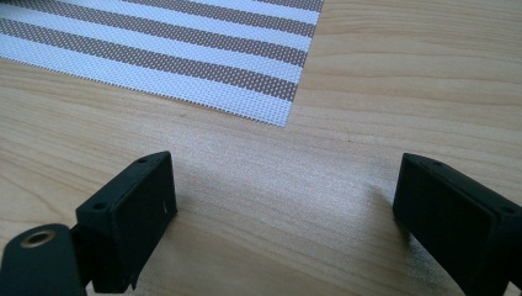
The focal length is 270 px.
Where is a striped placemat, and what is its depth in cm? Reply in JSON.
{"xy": [209, 52], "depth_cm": 13.9}
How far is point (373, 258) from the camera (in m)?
0.092
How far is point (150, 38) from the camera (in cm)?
14.5
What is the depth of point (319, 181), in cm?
10.6
